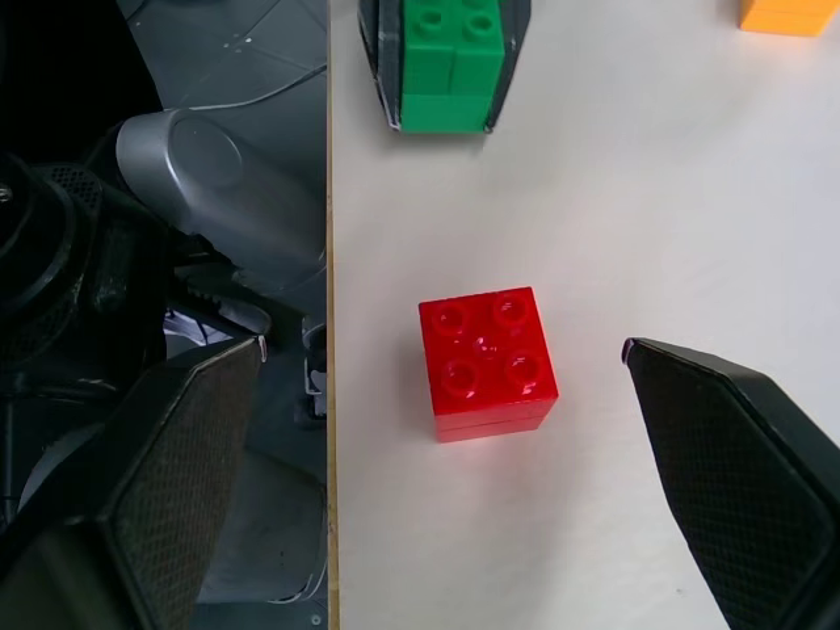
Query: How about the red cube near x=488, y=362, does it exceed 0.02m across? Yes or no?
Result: yes
